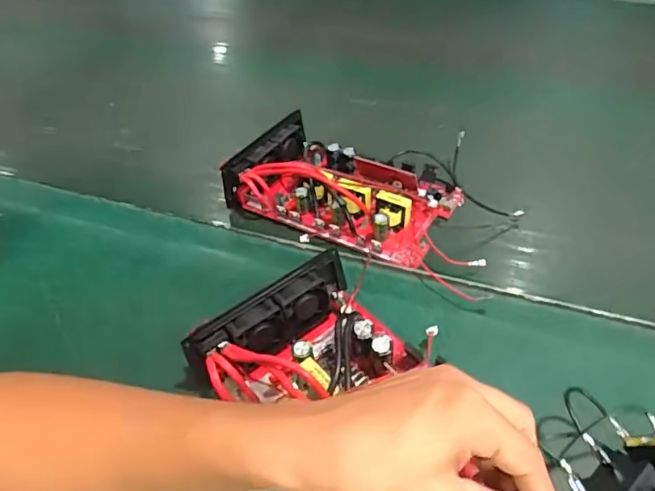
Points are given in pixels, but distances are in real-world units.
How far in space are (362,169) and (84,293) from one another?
0.30 meters

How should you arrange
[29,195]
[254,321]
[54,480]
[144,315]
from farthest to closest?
[29,195], [144,315], [254,321], [54,480]

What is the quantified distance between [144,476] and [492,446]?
17.1cm

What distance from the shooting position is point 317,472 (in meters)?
0.23

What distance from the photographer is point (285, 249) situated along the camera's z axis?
0.50 metres

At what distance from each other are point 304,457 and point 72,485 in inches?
5.02

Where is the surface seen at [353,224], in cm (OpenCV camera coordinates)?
(2.6, -2.1, 51.3)

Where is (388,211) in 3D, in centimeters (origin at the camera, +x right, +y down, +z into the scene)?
(5.9, -3.3, 49.1)

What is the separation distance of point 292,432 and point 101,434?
0.342 ft

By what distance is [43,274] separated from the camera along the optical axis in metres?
0.50

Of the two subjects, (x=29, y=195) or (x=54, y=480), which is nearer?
(x=54, y=480)

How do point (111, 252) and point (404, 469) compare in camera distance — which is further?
point (111, 252)

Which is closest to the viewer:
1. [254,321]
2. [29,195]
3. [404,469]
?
[404,469]

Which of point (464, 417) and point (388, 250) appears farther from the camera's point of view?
point (388, 250)

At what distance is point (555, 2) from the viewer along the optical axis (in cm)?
101.5

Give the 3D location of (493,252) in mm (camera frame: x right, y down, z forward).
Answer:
(157, 6, 480)

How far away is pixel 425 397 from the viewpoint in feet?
0.79

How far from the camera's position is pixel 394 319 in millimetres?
428

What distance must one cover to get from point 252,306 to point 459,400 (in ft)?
0.61

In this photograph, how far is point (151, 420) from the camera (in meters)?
0.27

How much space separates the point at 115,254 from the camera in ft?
1.66

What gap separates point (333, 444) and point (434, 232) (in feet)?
1.02

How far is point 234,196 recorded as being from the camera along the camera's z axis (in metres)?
0.55
